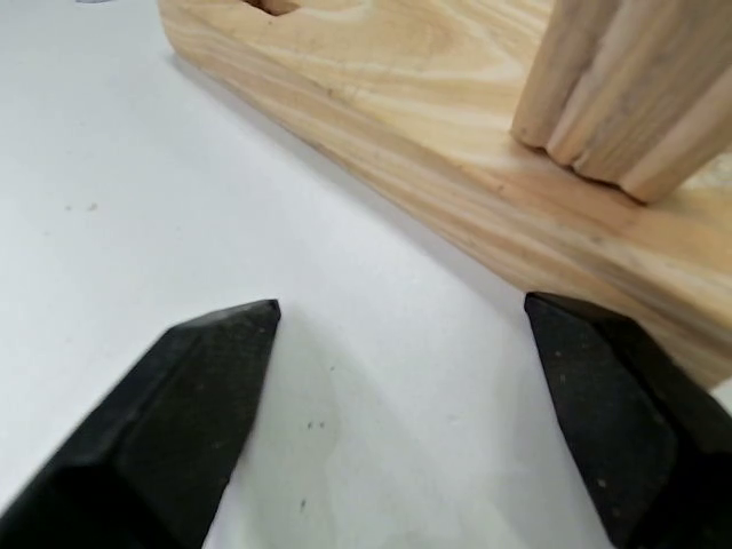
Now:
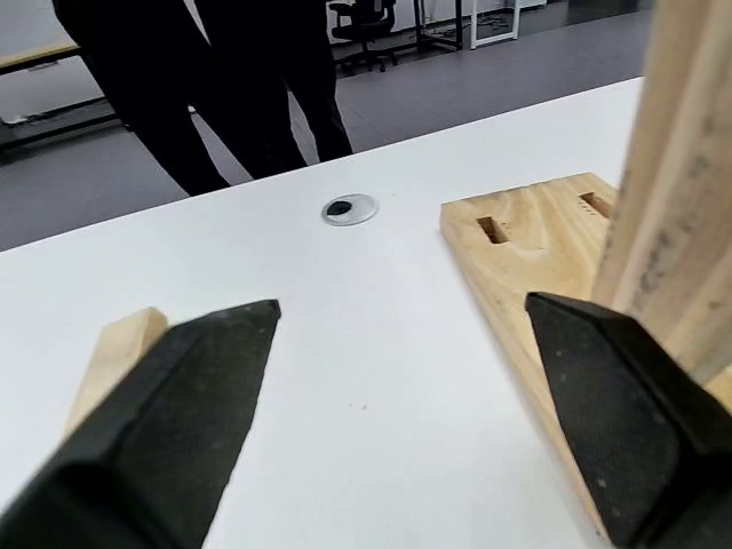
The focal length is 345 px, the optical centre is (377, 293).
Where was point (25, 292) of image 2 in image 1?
out of view
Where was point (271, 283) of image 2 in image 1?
out of view
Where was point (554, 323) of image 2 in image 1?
on the gripper
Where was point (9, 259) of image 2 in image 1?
out of view
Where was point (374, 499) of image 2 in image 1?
[107, 316]
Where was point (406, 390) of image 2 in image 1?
[184, 168]
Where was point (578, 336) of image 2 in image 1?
on the gripper
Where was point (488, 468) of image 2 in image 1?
[308, 244]
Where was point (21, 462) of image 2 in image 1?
out of view
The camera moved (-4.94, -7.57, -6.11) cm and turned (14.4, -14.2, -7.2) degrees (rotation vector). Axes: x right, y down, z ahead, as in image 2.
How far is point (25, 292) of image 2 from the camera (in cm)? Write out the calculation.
In image 1: out of view, so can't triangulate
Estimated depth ≈ 31.8 cm
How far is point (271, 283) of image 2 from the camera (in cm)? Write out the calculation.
In image 1: out of view, so can't triangulate
Estimated depth ≈ 29.3 cm
